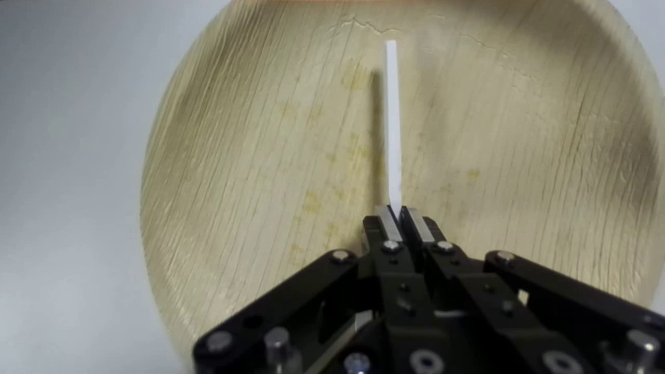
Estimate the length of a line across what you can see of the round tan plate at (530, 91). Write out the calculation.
Physical span ≈ 24.4 cm
Opposite edges: (143, 188), (656, 126)
Span in pixels = √((656 − 143)² + (188 − 126)²) = 517 px
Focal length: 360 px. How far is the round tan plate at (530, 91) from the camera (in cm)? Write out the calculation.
Depth = focal length × physical span ÷ span in pixels = 360 × 24.4 ÷ 517 = 17.0 cm
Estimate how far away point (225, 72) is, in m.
0.173
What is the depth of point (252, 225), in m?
0.185
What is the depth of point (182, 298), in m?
0.174
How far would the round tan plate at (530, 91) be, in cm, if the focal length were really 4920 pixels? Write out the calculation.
Depth = focal length × physical span ÷ span in pixels = 4920 × 24.4 ÷ 517 = 232.2 cm
